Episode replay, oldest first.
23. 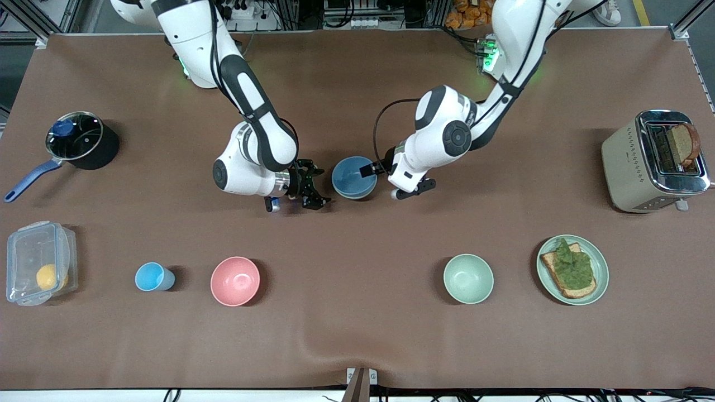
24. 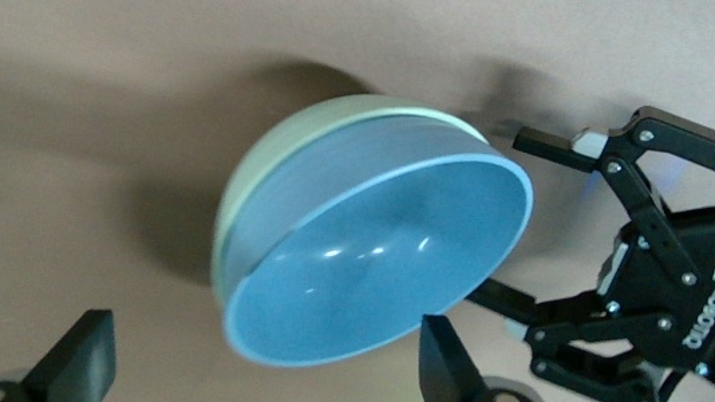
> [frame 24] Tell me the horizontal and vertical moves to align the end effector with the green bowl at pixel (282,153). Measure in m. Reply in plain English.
The planar move that aligns the end effector with the green bowl at pixel (282,153) is 0.004 metres right and 0.056 metres up.
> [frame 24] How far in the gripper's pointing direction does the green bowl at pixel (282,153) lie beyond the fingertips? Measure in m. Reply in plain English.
Moving straight along its axis, the tool tip reaches the level of the green bowl at pixel (282,153) after 0.034 metres.
